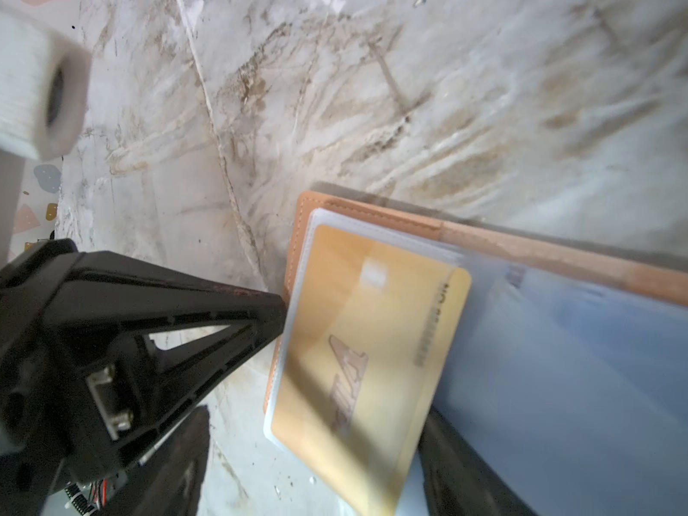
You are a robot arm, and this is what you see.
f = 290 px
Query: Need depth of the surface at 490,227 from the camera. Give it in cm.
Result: Around 9 cm
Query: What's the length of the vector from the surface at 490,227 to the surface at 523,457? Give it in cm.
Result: Around 6 cm
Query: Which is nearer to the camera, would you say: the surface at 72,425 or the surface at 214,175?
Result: The surface at 72,425
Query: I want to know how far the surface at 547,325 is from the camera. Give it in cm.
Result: Around 9 cm
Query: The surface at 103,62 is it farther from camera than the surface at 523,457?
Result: Yes
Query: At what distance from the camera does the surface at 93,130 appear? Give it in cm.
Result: Around 27 cm
